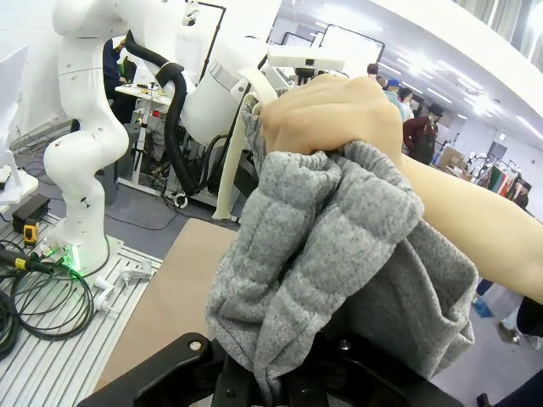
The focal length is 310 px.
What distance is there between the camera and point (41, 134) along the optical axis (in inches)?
103.15

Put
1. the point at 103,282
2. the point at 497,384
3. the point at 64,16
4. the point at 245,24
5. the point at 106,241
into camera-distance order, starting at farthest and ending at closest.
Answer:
1. the point at 245,24
2. the point at 497,384
3. the point at 106,241
4. the point at 103,282
5. the point at 64,16

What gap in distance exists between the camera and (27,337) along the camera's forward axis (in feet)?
1.650

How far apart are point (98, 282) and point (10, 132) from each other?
2604 millimetres

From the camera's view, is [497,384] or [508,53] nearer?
[497,384]

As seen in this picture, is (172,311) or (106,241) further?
(106,241)

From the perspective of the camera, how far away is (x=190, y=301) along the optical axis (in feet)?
2.079

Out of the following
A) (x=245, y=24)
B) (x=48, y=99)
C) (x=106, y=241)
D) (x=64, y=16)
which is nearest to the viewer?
(x=64, y=16)

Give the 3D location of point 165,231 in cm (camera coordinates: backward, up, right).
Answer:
(-217.7, -15.0, -78.6)

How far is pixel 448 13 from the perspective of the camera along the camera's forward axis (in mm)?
2644

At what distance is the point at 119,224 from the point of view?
2047 millimetres

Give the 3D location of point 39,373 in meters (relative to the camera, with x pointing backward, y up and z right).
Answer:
(-0.449, -0.348, -0.495)

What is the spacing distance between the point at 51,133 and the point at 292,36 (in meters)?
6.077

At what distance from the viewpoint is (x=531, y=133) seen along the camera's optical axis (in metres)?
4.371

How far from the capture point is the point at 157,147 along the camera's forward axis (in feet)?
8.952

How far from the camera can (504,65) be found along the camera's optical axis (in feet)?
9.284

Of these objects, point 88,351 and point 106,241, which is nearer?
point 88,351

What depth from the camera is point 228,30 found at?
3.355 m

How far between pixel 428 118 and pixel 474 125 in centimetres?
301.4

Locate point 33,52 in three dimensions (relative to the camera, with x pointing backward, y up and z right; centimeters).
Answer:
(-201.5, 152.3, -229.5)

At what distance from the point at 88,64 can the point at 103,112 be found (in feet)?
0.411

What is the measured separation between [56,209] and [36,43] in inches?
68.66

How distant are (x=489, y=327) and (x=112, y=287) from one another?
3.277m
